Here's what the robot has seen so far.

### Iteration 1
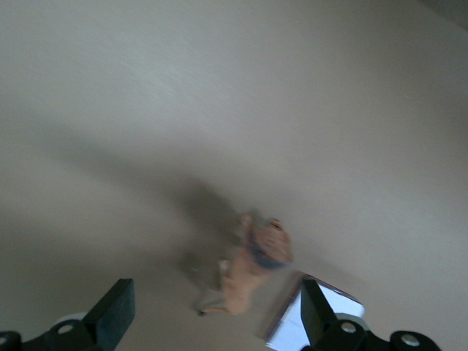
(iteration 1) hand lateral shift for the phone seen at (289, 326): Right by 7 centimetres.

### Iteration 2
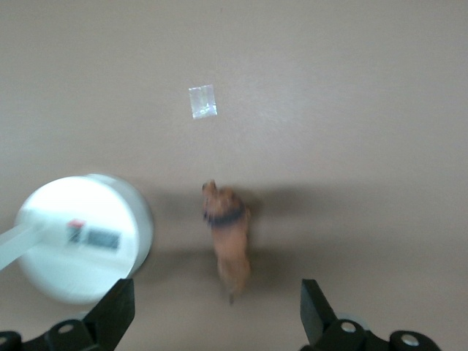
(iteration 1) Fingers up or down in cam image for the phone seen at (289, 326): Down.
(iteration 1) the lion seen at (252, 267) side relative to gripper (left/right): Right.
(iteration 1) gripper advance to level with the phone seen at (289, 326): 13 centimetres.
